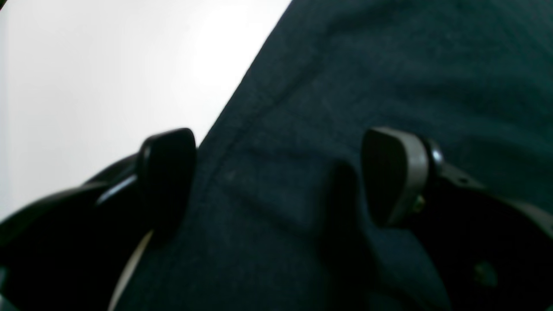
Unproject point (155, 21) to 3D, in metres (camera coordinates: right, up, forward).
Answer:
(-0.081, 0.088, 0.150)

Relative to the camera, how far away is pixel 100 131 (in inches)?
5.14

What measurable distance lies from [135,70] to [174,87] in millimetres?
27

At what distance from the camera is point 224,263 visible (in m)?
0.119

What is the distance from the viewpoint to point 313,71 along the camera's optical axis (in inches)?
5.89

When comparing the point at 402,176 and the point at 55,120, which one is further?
the point at 55,120

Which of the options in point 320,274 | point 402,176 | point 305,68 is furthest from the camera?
point 305,68

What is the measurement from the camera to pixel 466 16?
0.169 m

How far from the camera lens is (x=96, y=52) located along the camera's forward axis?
142 millimetres

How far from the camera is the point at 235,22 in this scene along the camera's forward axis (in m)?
0.153

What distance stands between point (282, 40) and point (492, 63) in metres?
0.146

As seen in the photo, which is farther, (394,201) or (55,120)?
(55,120)

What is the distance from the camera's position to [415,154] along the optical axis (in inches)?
2.68

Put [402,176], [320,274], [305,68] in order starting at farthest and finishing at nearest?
1. [305,68]
2. [320,274]
3. [402,176]

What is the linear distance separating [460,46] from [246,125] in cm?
16.0

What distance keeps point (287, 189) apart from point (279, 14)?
11.8 centimetres

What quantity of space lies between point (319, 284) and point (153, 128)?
0.396ft

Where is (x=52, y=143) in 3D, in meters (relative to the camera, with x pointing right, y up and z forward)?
(-0.126, 0.008, 0.127)

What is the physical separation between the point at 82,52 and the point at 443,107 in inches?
9.04

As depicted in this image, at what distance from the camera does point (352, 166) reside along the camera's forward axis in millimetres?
113

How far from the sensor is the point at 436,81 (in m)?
0.153

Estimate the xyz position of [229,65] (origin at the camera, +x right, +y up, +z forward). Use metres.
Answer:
(-0.032, 0.057, 0.145)
